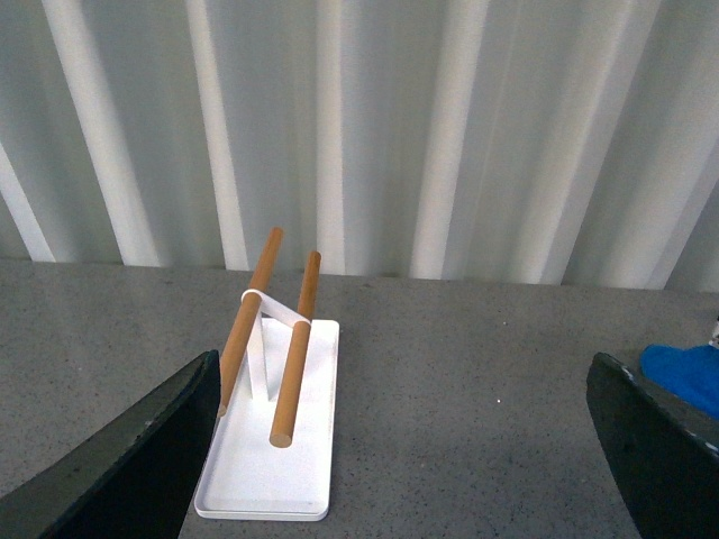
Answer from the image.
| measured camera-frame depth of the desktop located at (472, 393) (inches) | 19.2 |
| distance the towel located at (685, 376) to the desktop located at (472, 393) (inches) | 8.5 |
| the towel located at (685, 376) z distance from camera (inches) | 17.9 |
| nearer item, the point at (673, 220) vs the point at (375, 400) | point at (375, 400) |
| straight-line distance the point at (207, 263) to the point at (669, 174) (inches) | 26.9 |
